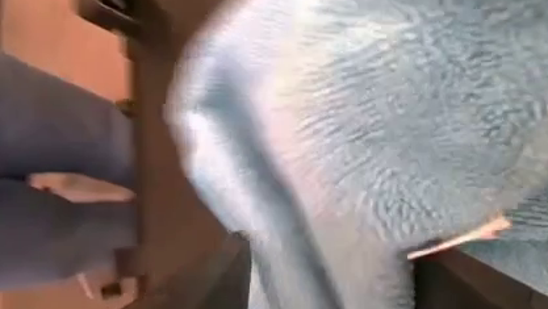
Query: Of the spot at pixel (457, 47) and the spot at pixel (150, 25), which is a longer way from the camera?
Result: The spot at pixel (150, 25)
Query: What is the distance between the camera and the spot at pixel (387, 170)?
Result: 10.1 centimetres
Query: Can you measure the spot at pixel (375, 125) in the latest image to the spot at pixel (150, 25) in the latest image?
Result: 32.2 centimetres
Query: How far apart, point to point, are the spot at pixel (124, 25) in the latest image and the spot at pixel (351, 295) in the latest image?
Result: 33.6 centimetres
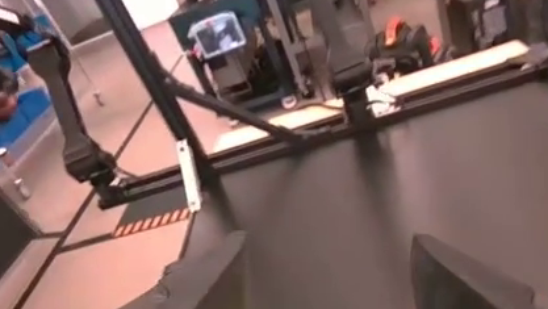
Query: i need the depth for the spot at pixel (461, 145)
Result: 73.5 centimetres
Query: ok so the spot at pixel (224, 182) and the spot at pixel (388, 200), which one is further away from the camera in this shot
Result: The spot at pixel (224, 182)
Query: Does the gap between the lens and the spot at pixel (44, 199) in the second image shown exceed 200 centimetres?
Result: Yep
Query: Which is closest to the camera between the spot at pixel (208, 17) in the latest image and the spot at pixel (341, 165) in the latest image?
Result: The spot at pixel (341, 165) in the latest image
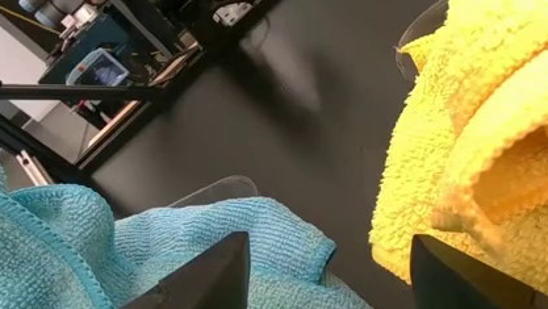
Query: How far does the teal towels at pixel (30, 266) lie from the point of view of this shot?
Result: 13.3 centimetres
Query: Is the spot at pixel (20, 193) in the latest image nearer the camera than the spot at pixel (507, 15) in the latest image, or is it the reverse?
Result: The spot at pixel (507, 15) in the latest image
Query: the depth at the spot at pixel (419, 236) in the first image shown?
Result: 9.8 centimetres
